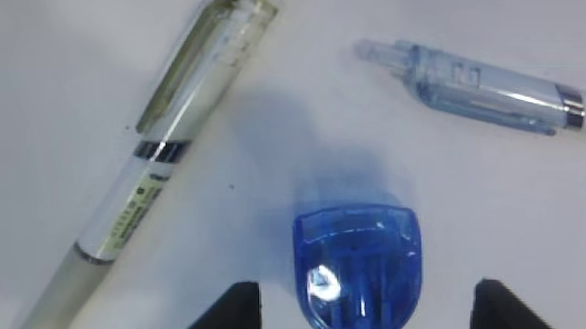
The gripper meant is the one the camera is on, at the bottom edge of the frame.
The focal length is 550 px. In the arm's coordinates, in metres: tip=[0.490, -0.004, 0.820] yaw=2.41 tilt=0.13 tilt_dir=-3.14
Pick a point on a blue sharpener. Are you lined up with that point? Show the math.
Blue sharpener: pixel (356, 273)
Spot straight below the gripper: (354, 258)
Offset right in the image: about 0.000 m
Offset up in the image: about -0.005 m
Image right, in the arm's axes = (cos(yaw), sin(yaw)) = (cos(2.41), sin(2.41)) = (-0.744, 0.668)
Image up, in the arm's axes = (-sin(yaw), cos(yaw)) = (-0.668, -0.744)
Move = offset right * image right + offset up * image up = 0.000 * (-0.744, 0.668) + (-0.005) * (-0.668, -0.744) = (0.003, 0.004) m
Goal = tip + move = (0.490, -0.004) + (0.003, 0.004) = (0.493, 0.000) m
Length of the move = sqrt(0.003^2 + 0.004^2) = 0.005 m
Lined up (within 0.02 m)? 0.005 < 0.02, so yes
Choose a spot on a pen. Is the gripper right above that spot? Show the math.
Pen: pixel (146, 175)
Spot straight below the gripper: (354, 258)
Offset right in the image: about -0.055 m
Offset up in the image: about 0.023 m
Image right, in the arm's axes = (cos(yaw), sin(yaw)) = (cos(2.41), sin(2.41)) = (-0.744, 0.668)
Image up, in the arm's axes = (-sin(yaw), cos(yaw)) = (-0.668, -0.744)
Move = offset right * image right + offset up * image up = -0.055 * (-0.744, 0.668) + 0.023 * (-0.668, -0.744) = (0.026, -0.054) m
Goal = tip + move = (0.490, -0.004) + (0.026, -0.054) = (0.516, -0.058) m
Length of the move = sqrt(0.026^2 + (-0.054)^2) = 0.060 m
Lined up (within 0.02 m)? 0.060 >= 0.02, so no
